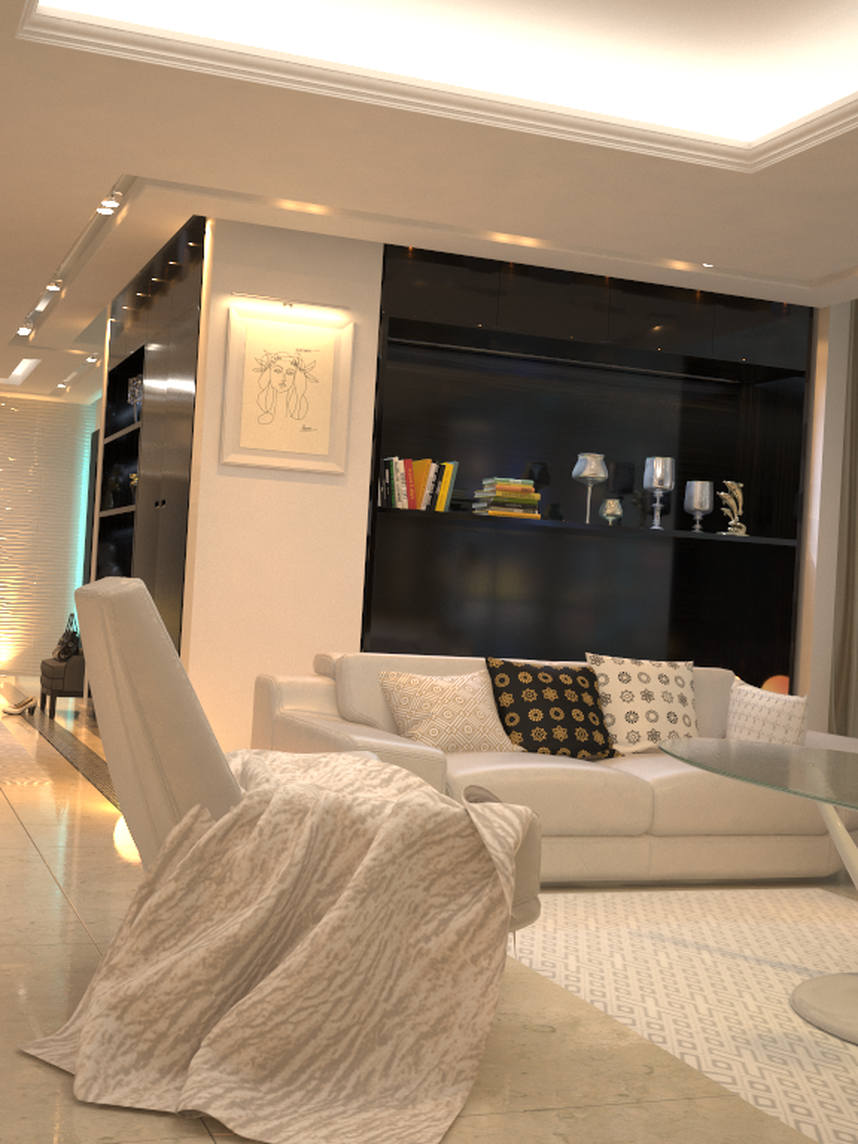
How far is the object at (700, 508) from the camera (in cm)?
732.5
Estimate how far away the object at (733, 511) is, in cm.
710.4
